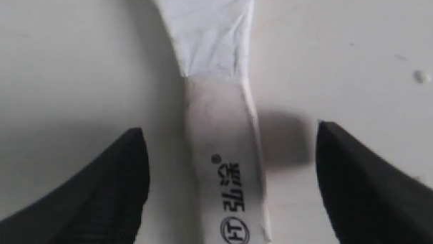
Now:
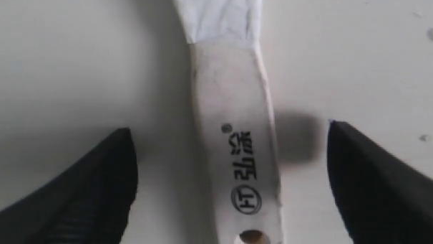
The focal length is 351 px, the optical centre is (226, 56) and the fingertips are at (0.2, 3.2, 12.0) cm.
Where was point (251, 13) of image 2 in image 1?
[239, 51]
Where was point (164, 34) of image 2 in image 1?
[164, 68]
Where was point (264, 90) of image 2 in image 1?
[251, 124]
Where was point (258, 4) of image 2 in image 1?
[245, 43]
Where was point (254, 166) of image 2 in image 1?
[242, 198]
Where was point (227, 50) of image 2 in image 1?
[217, 84]
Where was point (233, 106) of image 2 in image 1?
[222, 137]
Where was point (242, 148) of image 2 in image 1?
[231, 179]
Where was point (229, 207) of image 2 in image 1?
[218, 238]
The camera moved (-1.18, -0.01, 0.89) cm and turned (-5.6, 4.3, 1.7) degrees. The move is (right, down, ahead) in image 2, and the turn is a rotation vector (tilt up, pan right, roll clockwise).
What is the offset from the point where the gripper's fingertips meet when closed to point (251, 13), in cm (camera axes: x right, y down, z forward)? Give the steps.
In image 1: (239, 51)
Lens distortion: small
With the camera's turn undone = (239, 51) rotated by (5.6, -4.3, -1.7) degrees = (212, 17)
Parallax in x = 212 - 251 = -39 px
Pixels from centre = 212 - 226 = -14 px
Depth = (focal length × move right - pixels from centre × move ahead) / parallax = (351 × (-1.18) - (-14) × 0.89) / (-39) = (-414.18 - (-12.46)) / (-39) = -401.72 / (-39) = 10.3 cm
Right of the camera = (x - centre x) × depth / focal length = (251 - 226) × 10.3 / 351 = 0.7 cm
Down from the camera = (y - centre y) × depth / focal length = (13 - 56) × 10.3 / 351 = -1.3 cm
From the fingertips = (right, down, depth) - fingertips = (0.7, -1.3, 10.3) - (0.2, 3.2, 12.0) = (0.5, -4.5, -1.7) cm
Would closing now pinch that exact spot? no
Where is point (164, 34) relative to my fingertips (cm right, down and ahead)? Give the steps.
In image 1: (164, 68)
Lens distortion: small
With the camera's turn undone = (164, 68) rotated by (5.6, -4.3, -1.7) degrees = (136, 36)
Parallax in x = 136 - 164 = -28 px
Pixels from centre = 136 - 226 = -90 px
Depth = (focal length × move right - pixels from centre × move ahead) / parallax = (351 × (-1.18) - (-90) × 0.89) / (-28) = (-414.18 - (-80.1)) / (-28) = -334.08 / (-28) = 11.9 cm
Right of the camera = (x - centre x) × depth / focal length = (164 - 226) × 11.9 / 351 = -2.1 cm
Down from the camera = (y - centre y) × depth / focal length = (34 - 56) × 11.9 / 351 = -0.7 cm
From the fingertips = (right, down, depth) - fingertips = (-2.1, -0.7, 11.9) - (0.2, 3.2, 12.0) = (-2.3, -3.9, -0.1) cm
Would closing now pinch that exact spot? no
